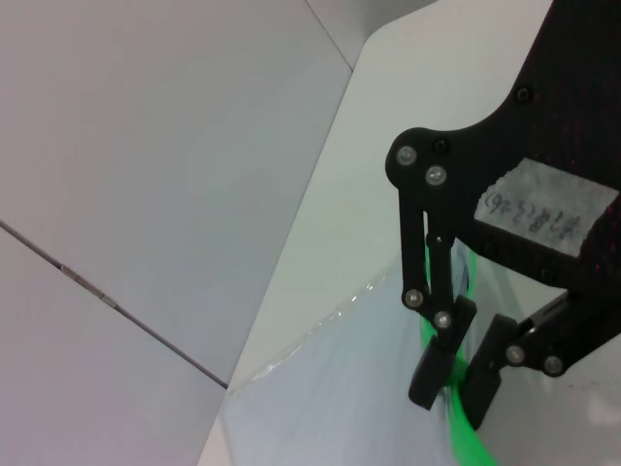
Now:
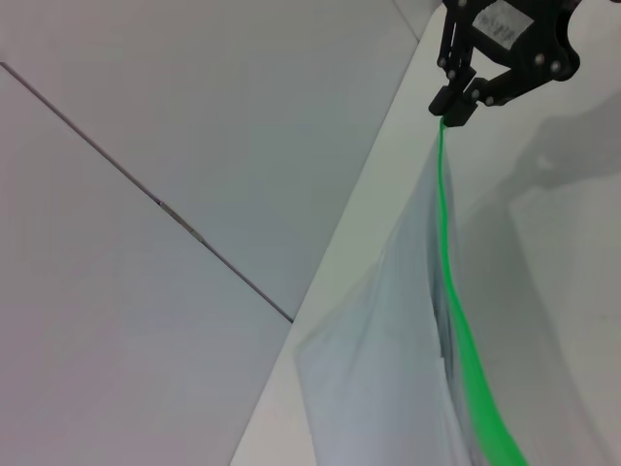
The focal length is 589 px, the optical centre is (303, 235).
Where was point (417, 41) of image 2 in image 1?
[351, 70]
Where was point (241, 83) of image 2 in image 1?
[156, 122]
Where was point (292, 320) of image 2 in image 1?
[226, 385]
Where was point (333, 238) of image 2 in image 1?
[269, 287]
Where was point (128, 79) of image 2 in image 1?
[17, 125]
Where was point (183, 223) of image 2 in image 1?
[91, 288]
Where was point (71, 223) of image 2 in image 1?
out of view
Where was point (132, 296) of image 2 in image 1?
[27, 382]
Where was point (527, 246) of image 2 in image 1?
[478, 299]
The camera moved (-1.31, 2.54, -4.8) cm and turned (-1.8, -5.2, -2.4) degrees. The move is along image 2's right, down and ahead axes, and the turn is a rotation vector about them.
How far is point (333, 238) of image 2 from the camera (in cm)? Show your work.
Same point in image 1: (269, 287)
Lens distortion: small
Without the rotation = (269, 287) rotated by (1.8, 5.2, 2.4) degrees = (321, 268)
Parallax in y = 268 − 238 = 30 px
Pixels from centre = 268 − 235 = 33 px
Depth = (focal length × move down − pixels from centre × move ahead) / parallax = (589 × 2.54 − 33 × (-4.8)) / 30 = (1496.06 − (-158.4)) / 30 = 1654.46 / 30 = 55.1 cm
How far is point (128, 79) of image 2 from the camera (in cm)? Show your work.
Same point in image 1: (17, 125)
Lens distortion: small
Without the rotation = (17, 125) rotated by (1.8, 5.2, 2.4) degrees = (84, 100)
Parallax in x = 84 − 128 = -44 px
Pixels from centre = 84 − 303 = -219 px
Depth = (focal length × move right − pixels from centre × move ahead) / parallax = (589 × (-1.31) − (-219) × (-4.8)) / (-44) = (-771.59 − 1051.2) / (-44) = -1822.79 / (-44) = 41.4 cm
